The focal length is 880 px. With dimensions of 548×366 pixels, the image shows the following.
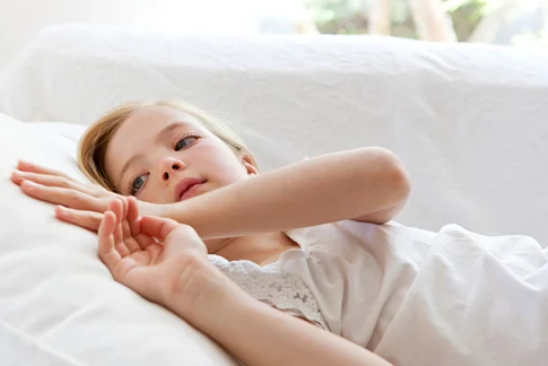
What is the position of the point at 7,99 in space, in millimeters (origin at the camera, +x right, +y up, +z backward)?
(-506, 157, -1671)

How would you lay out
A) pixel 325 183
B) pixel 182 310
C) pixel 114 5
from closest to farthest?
1. pixel 182 310
2. pixel 325 183
3. pixel 114 5

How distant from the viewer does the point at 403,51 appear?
163 cm

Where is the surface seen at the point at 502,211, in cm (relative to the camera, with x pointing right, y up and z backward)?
(39, -5, -153)

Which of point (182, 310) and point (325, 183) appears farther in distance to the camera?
point (325, 183)

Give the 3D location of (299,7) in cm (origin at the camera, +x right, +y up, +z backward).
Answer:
(10, 67, -337)

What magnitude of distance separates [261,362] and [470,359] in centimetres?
28

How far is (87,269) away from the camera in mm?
792

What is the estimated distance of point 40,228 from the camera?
819 millimetres

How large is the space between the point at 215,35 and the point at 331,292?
836 millimetres

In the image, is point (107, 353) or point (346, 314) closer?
point (107, 353)

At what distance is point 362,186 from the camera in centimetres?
99

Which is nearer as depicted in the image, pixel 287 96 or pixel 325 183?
pixel 325 183

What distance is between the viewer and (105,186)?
3.97 ft

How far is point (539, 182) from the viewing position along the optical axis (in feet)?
5.02

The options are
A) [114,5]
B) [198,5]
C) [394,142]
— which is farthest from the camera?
[198,5]

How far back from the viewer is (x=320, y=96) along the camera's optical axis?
5.21ft

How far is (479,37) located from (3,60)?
79.7 inches

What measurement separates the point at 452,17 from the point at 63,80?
211 centimetres

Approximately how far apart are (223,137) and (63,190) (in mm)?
405

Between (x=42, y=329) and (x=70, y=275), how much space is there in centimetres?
7

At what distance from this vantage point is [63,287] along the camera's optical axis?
747 mm

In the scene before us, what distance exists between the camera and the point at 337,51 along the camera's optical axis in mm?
1638
